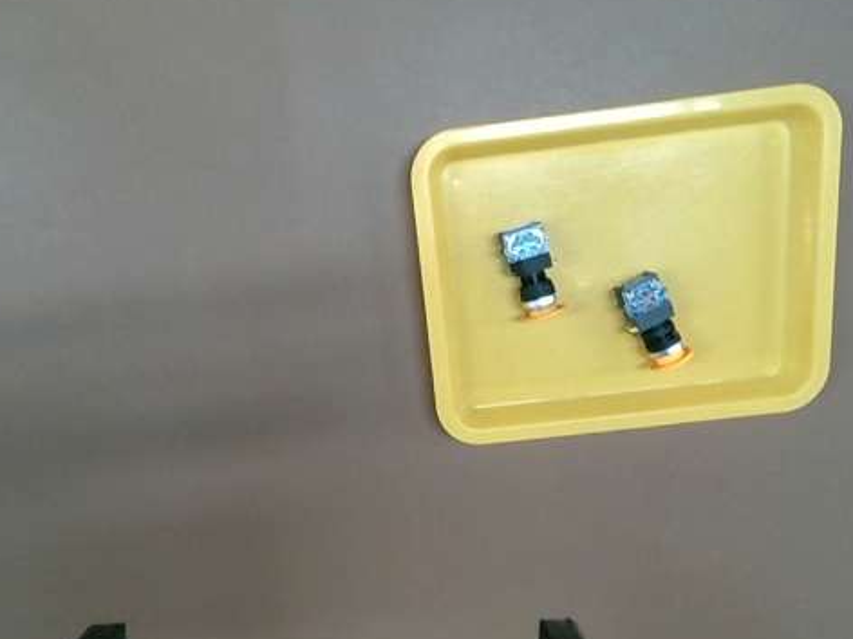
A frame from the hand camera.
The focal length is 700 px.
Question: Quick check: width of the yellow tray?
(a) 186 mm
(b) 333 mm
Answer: b

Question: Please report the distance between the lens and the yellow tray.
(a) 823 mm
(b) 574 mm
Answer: b

